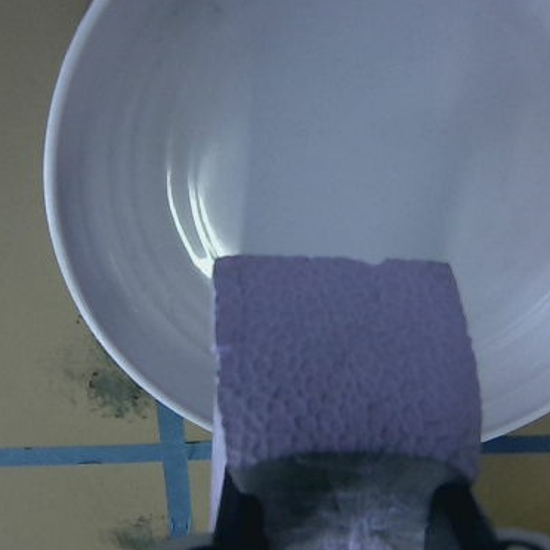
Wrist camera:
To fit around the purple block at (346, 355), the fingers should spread 0.05 meters.
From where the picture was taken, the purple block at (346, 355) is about 0.15 meters away.
